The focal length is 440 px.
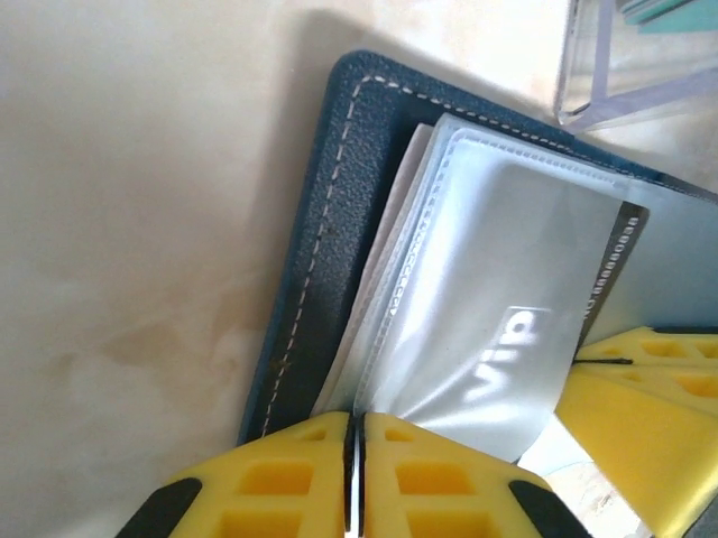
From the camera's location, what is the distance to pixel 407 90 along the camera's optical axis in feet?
0.222

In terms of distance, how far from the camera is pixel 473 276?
86 millimetres

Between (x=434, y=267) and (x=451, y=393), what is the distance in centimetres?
3.4

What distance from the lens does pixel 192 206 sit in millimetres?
64

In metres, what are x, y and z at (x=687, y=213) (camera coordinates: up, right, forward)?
(0.017, 0.098, 0.127)

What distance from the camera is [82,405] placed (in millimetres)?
66

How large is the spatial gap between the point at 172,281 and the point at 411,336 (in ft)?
0.143

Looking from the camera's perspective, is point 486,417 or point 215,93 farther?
point 486,417

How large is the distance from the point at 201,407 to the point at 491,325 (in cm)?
6.1

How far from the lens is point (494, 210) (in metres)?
0.081

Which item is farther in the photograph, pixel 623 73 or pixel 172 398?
pixel 623 73

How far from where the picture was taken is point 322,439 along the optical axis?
7.7 centimetres

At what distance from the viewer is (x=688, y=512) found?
0.094 metres

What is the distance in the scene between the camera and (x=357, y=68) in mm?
63

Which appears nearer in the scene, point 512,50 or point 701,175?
point 512,50

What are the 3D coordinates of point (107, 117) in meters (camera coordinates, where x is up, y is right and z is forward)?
(0.019, -0.030, 0.054)

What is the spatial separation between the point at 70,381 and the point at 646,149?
14.1 cm
